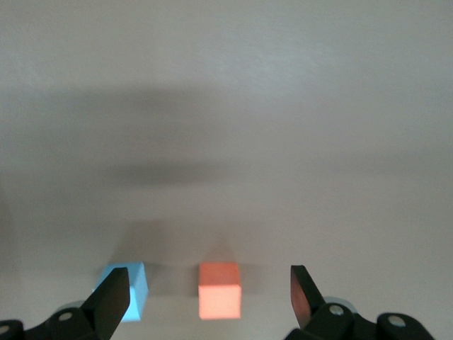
As the gripper's camera sees it, which way, up or down, to aim at the orange cube seen at 219,290? Format: JSON Answer: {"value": "down"}
How far does the arm still need to advance before the fingertips are even with the orange cube seen at 219,290, in centimetres? Format: JSON Answer: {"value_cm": 22.7}
